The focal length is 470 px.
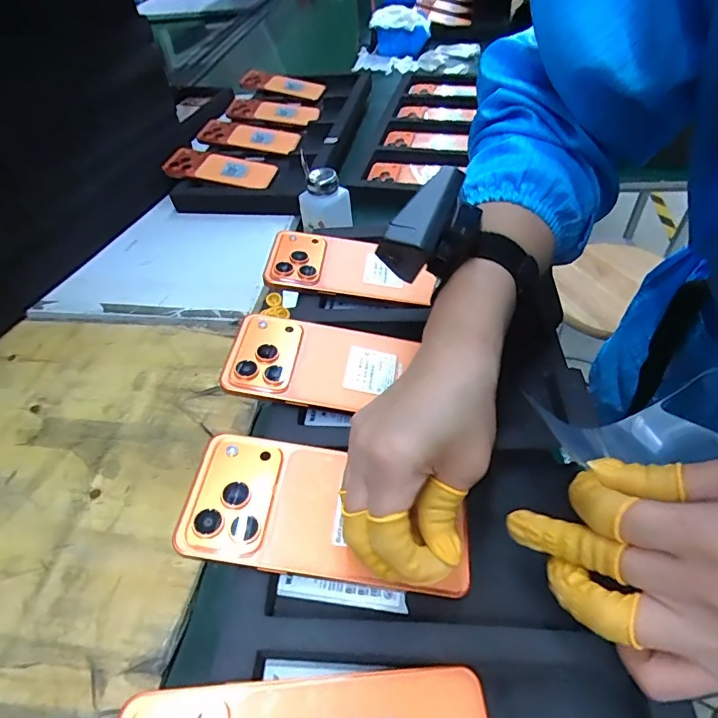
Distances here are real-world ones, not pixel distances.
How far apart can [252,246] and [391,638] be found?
1.873 ft

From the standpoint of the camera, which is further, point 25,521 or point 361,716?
point 25,521

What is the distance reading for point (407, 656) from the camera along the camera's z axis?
234 millimetres

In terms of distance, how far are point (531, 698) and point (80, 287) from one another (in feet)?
2.173

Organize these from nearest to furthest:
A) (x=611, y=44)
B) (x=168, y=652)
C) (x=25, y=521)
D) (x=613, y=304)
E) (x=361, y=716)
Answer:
(x=361, y=716)
(x=611, y=44)
(x=168, y=652)
(x=25, y=521)
(x=613, y=304)

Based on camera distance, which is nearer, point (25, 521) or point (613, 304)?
point (25, 521)

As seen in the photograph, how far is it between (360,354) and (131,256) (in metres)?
0.465

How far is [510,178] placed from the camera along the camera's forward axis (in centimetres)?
29.7

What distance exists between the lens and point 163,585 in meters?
0.379

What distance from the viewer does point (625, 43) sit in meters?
0.238

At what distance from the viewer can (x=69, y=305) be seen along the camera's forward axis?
0.609m

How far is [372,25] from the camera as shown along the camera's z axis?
1129mm

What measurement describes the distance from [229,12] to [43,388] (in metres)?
1.353

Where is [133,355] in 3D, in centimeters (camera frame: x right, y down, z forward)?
(-27.0, -0.4, 56.2)

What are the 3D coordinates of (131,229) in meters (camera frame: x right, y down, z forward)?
(-0.342, -0.195, 0.703)

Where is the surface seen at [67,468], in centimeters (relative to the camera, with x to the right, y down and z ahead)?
(-28.5, 10.7, 45.8)

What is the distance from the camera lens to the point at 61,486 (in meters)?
0.447

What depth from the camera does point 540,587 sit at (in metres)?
0.266

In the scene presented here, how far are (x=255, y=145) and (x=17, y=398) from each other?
556mm

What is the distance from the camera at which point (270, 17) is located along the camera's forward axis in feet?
4.657

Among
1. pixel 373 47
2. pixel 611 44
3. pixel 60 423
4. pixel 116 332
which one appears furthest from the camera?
pixel 373 47

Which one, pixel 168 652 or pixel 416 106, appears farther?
pixel 416 106

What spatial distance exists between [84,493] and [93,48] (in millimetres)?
547
